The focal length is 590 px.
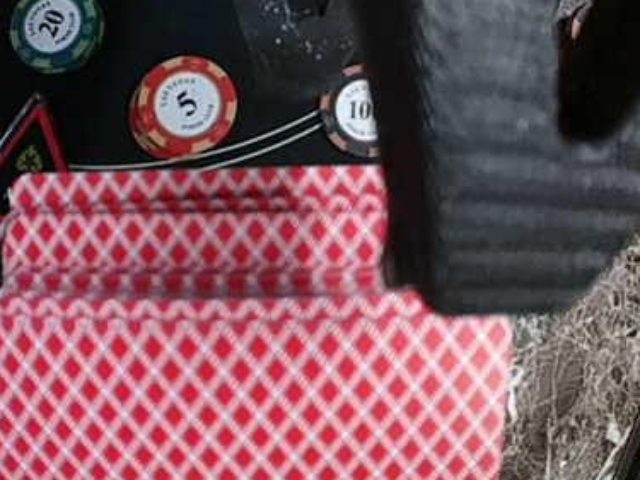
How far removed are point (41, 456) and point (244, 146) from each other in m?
0.19

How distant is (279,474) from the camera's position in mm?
65

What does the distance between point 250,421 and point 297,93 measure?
0.239 feet

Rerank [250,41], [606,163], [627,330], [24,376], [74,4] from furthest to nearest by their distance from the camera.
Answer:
1. [627,330]
2. [74,4]
3. [250,41]
4. [24,376]
5. [606,163]

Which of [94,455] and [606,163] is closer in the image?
[606,163]

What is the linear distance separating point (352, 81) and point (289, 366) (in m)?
0.20

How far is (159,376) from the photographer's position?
0.205ft

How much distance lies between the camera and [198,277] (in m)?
0.07

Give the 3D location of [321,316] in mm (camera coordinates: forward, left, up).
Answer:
(63, 0, -8)

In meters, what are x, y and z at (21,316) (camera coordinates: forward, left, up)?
(0.061, 0.034, -0.009)

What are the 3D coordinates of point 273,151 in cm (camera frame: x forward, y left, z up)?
(24.4, 1.9, 3.7)

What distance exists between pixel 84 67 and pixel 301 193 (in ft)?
0.65

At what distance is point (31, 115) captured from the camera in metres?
0.23

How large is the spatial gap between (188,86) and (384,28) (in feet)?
0.68

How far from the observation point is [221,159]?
0.792ft

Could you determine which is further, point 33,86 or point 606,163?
point 33,86

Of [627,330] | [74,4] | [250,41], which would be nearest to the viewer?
[250,41]

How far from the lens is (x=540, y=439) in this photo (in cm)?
27.1

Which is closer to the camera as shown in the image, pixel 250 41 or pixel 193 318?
pixel 193 318

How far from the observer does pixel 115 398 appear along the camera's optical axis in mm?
62

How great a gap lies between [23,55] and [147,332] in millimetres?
209

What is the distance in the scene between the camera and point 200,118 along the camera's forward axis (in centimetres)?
22.6

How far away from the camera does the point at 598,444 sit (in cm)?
27.6
